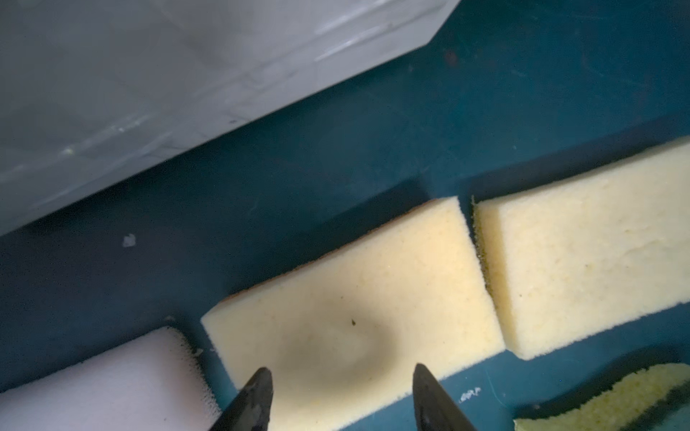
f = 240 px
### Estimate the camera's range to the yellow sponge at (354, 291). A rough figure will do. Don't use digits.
ten centimetres

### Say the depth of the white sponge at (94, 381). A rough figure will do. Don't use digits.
nine centimetres

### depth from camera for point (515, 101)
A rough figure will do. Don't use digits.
eleven centimetres

